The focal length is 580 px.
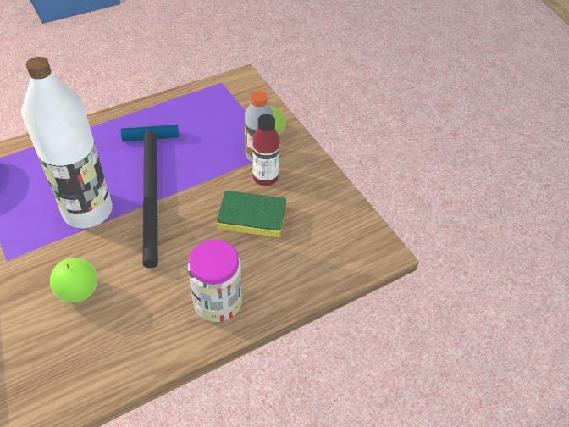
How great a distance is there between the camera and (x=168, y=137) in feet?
3.77

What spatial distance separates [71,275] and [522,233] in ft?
5.63

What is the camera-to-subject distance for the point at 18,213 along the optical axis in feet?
3.36

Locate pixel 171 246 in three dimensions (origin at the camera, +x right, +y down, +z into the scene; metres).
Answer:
(-0.193, 0.056, 0.994)

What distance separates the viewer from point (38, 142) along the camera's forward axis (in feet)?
2.82

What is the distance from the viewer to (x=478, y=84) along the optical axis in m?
2.67

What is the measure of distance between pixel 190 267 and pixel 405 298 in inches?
48.72

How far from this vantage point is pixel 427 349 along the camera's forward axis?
181.1cm

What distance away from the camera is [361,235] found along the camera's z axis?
1.02m

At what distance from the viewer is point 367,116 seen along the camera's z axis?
2499 mm

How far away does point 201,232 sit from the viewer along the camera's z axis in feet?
3.33

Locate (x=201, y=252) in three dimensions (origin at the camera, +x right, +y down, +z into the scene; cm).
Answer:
(-12.0, 5.7, 84.0)

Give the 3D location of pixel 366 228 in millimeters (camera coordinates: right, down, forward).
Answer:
(144, 26, 1035)

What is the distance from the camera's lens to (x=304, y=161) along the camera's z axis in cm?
113.5

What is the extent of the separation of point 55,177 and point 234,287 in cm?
33.7
